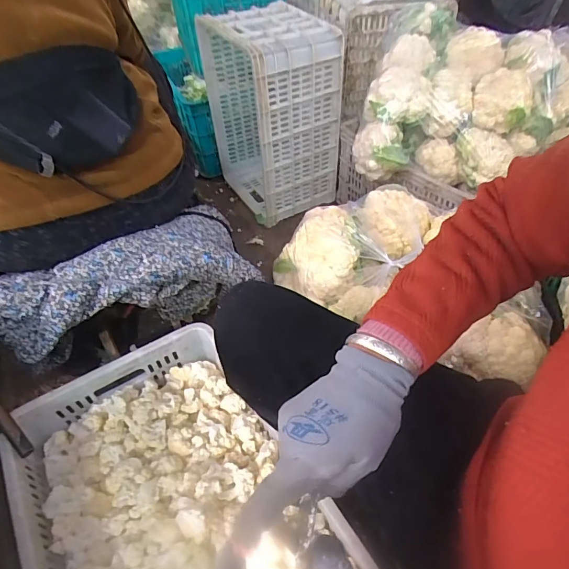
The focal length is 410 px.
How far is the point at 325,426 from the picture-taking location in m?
0.274

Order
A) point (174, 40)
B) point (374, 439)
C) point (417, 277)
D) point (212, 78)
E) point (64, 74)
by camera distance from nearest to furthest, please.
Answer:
point (374, 439)
point (417, 277)
point (64, 74)
point (212, 78)
point (174, 40)

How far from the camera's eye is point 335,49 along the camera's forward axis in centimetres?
104.2

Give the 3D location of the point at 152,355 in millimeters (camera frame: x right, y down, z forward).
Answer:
(-229, 125, 712)

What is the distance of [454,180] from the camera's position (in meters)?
1.069

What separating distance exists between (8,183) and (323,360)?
53.3 cm

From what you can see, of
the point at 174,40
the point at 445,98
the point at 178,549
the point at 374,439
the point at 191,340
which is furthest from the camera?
the point at 174,40

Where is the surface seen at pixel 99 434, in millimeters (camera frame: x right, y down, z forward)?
(-298, 245, 655)

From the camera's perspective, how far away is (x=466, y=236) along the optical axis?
33.4 centimetres

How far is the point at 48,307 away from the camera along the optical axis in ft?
2.239

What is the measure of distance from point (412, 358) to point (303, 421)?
9.6 centimetres

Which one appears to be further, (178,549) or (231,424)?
(231,424)

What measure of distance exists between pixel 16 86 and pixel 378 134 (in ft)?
2.374

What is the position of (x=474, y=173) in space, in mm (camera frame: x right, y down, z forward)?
(455, -262, 978)

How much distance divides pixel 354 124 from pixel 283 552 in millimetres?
1197

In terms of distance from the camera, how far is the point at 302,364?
1.515 feet

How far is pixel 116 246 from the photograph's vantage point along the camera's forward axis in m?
0.710

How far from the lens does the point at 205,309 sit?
3.634 ft

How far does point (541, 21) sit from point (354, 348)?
1887 mm

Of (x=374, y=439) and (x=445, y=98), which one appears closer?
(x=374, y=439)

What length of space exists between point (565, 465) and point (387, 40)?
1.320m

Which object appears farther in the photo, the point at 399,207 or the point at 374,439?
the point at 399,207

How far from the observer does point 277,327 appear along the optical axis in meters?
0.466
